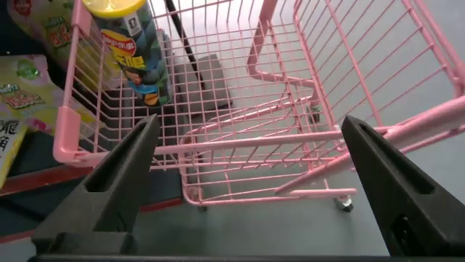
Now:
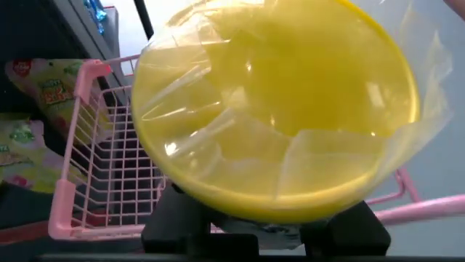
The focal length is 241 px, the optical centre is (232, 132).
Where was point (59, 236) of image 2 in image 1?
[63, 158]
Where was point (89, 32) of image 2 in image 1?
out of view
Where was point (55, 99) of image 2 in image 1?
[61, 40]
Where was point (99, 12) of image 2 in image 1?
out of view
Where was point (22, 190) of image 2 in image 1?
[46, 137]
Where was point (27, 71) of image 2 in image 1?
[29, 10]
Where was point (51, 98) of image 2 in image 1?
[57, 40]
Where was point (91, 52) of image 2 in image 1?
out of view
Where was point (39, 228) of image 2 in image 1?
[65, 171]
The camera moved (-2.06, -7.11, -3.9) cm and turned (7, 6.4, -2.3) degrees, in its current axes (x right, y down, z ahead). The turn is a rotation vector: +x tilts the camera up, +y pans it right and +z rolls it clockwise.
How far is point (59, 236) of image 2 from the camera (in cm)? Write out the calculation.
Match in image 1: (63, 158)
Lens distortion: small
Without the rotation = (63, 158) rotated by (-7, -6.4, 2.3) degrees = (13, 184)
Shift in y = 184 - 236 = -52 px
Pixels from centre = 184 - 132 = 52 px
Depth = (focal length * move down - pixels from centre * move ahead) / shift = (241 * (-7.11) - 52 * (-3.9)) / (-52) = (-1713.51 - (-202.8)) / (-52) = -1510.71 / (-52) = 29.1 cm
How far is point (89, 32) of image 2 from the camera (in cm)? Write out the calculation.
Match in image 1: out of view, so can't triangulate
Depth by eye ≈ 52.0 cm
